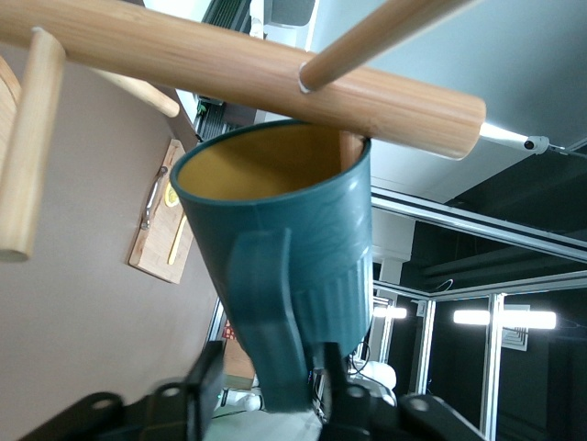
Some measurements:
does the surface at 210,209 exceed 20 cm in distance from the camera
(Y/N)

N.

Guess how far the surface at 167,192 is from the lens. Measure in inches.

25.3 in.

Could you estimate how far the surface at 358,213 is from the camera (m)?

0.125 m.

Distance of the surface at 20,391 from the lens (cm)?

37.6 cm.

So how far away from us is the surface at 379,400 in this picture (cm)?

11.8 cm.

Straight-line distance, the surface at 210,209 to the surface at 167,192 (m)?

0.570 m.

